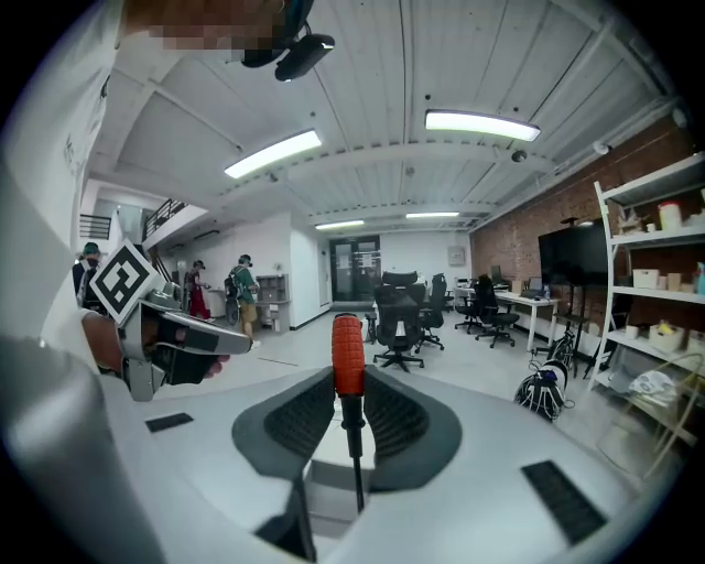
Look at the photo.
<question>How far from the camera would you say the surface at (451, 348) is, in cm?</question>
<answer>~216.4 cm</answer>
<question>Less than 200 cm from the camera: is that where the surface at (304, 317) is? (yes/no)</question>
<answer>No</answer>
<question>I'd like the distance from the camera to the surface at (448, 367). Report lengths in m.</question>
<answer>~1.702 m</answer>
